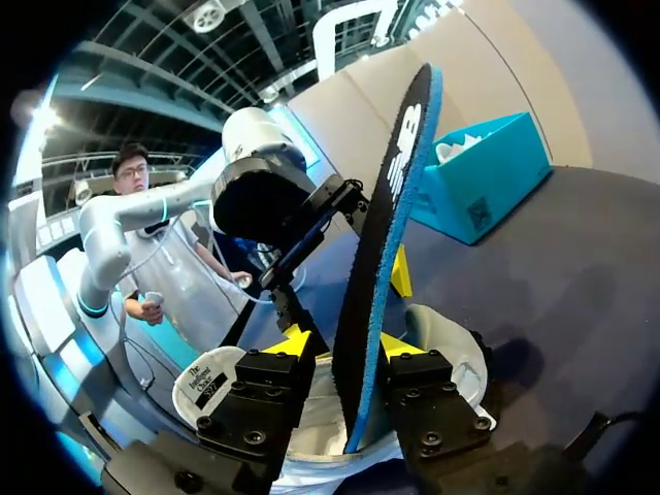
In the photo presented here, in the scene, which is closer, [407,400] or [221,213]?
[407,400]

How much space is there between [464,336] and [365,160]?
1969 millimetres

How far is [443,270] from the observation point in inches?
12.47

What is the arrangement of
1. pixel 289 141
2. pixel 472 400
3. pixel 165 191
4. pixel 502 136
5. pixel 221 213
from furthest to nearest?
pixel 165 191, pixel 502 136, pixel 289 141, pixel 221 213, pixel 472 400

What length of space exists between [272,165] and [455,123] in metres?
2.32

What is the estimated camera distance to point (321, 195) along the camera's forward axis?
174mm

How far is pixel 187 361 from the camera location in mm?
1667

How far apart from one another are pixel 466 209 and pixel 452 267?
94 millimetres

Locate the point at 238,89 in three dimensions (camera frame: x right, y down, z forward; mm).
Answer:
(-2645, -4104, 3770)

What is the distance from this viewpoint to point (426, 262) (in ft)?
1.20

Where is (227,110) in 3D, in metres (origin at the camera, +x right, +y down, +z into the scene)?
(-3.032, -3.691, 4.104)

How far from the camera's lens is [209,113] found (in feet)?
12.65

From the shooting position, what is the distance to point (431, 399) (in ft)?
0.20

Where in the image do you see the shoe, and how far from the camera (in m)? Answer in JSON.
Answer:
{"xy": [465, 354], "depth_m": 0.102}

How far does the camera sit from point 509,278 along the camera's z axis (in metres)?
0.21

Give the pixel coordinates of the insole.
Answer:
(388,237)

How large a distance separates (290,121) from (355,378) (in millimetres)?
1961

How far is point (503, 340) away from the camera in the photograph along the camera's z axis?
0.526 feet
